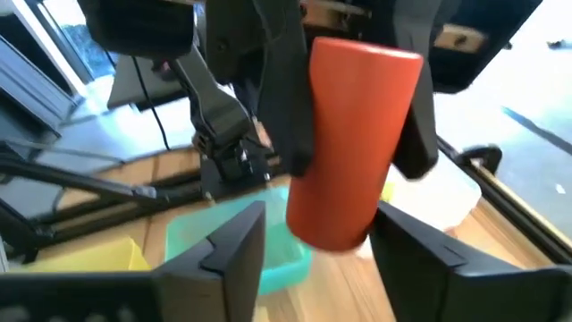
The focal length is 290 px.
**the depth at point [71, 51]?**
Around 2890 mm

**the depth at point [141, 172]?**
Around 620 mm

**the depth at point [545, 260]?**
Around 369 mm

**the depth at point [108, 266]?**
Around 424 mm

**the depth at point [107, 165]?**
Around 647 mm

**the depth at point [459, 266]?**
Around 60 mm

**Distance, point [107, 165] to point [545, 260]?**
Around 798 mm

